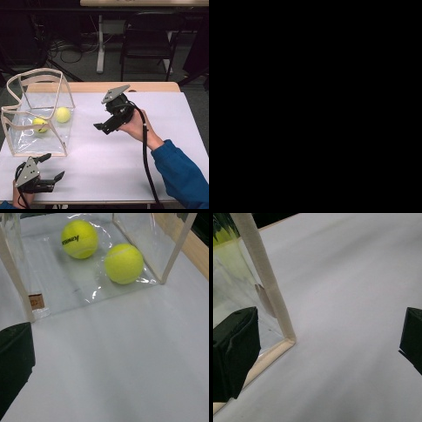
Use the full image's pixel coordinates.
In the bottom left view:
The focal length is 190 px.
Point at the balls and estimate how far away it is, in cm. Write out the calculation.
Position in the image: (79, 238)
Opposite edges: (61, 239), (97, 239)
Span in pixels = 97 - 61 = 36 px
Actual span ≈ 6.6 cm
Depth = focal length · actual span / span in pixels = 190 · 6.6 / 36 = 34.8 cm
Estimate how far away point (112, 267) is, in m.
0.304
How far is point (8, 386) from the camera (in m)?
0.066
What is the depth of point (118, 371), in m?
0.266
